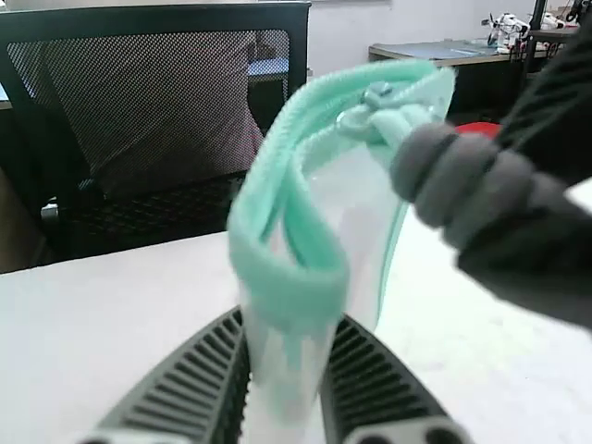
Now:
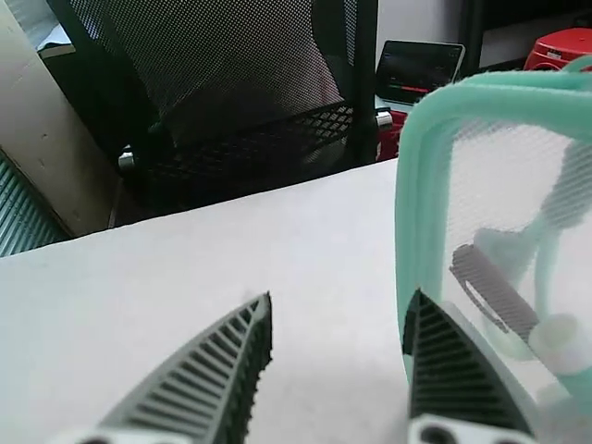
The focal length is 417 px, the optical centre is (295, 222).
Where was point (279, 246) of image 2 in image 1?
[200, 285]
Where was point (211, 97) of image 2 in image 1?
[145, 153]
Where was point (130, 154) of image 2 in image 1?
[55, 206]
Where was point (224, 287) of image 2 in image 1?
[139, 323]
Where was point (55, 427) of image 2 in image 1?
out of view
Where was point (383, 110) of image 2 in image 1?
hidden
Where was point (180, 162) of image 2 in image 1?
[109, 215]
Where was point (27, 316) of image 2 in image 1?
out of view
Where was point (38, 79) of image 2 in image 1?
out of view
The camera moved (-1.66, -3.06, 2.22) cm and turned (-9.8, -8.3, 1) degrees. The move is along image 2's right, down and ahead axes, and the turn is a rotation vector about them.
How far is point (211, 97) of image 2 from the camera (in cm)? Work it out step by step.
In image 1: (145, 153)
Lens distortion: small
Corrected for the turn = (145, 153) rotated by (9.8, 8.3, -1) degrees = (204, 83)
Parallax in y = 83 - 97 = -14 px
Pixels from centre = 83 - 222 = -139 px
Depth = (focal length × move down - pixels from centre × move ahead) / parallax = (417 × (-3.06) - (-139) × 2.22) / (-14) = (-1276.02 - (-308.58)) / (-14) = -967.44 / (-14) = 69.1 cm
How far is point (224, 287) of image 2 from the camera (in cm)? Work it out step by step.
In image 1: (139, 323)
Lens distortion: small
Corrected for the turn = (139, 323) rotated by (9.8, 8.3, -1) degrees = (209, 249)
Parallax in y = 249 - 287 = -38 px
Pixels from centre = 249 - 222 = 27 px
Depth = (focal length × move down - pixels from centre × move ahead) / parallax = (417 × (-3.06) - 27 × 2.22) / (-38) = (-1276.02 - 59.94) / (-38) = -1335.96 / (-38) = 35.2 cm
